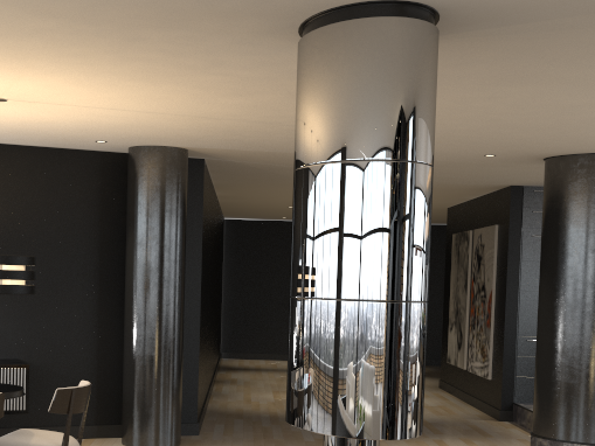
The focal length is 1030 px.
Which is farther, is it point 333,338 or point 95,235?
point 95,235

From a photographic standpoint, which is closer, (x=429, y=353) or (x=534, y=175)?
(x=534, y=175)

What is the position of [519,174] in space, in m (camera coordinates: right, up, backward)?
(2.30, 0.49, -11.03)

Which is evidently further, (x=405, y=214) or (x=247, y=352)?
(x=247, y=352)

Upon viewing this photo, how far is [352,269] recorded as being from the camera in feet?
14.5

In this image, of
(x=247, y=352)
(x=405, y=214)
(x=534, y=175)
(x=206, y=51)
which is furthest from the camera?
(x=247, y=352)

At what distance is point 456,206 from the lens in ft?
49.9

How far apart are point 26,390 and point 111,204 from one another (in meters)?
2.01

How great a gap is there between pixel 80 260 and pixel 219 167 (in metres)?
2.05

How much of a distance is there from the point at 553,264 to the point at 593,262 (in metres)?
0.37

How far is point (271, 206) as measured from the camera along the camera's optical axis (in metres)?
16.4

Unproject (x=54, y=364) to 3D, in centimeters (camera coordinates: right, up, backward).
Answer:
(-228, -132, -948)

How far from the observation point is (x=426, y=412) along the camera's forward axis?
41.3 feet

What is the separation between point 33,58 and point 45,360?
4.40 metres

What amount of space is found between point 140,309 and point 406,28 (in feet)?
17.6

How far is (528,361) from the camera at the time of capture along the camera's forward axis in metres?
12.1

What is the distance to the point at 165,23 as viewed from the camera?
16.1 feet

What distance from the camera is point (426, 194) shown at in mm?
4520

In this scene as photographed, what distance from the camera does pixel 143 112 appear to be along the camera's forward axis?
7.49 metres

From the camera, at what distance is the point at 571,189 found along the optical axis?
30.5ft

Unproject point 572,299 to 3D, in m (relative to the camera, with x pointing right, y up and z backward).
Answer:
(2.40, -0.68, -9.19)

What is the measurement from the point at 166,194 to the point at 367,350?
521 cm

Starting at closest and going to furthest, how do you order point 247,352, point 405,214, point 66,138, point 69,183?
point 405,214 < point 66,138 < point 69,183 < point 247,352
